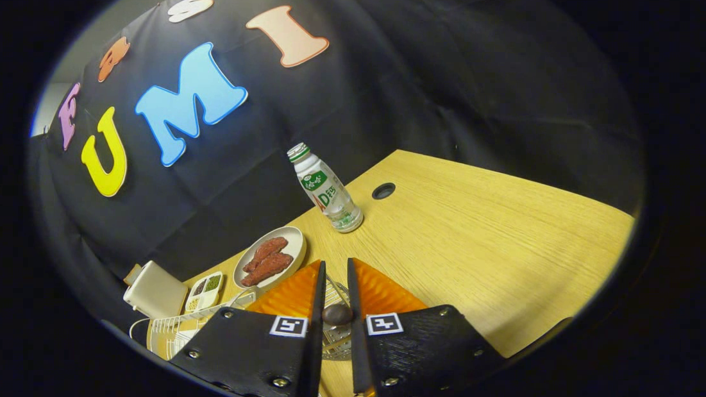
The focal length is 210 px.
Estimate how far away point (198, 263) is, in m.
0.545
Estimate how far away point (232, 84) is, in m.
0.474
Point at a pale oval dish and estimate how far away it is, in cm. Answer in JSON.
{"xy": [294, 242], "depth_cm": 43.0}
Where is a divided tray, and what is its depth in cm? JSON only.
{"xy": [204, 292], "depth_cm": 37.5}
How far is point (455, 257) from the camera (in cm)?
20.2
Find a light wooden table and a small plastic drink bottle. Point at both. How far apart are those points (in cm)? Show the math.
Light wooden table: pixel (485, 247), depth ≈ 18.6 cm
Small plastic drink bottle: pixel (326, 189), depth ≈ 32.5 cm
Gap in the image plane ≈ 20.1 cm
Depth gap = 32.5 − 18.6 = 13.9 cm
Straight-line distance = √(gap in the image plane² + depth gap²) = √(20.1² + 13.9²) = 24.4 cm
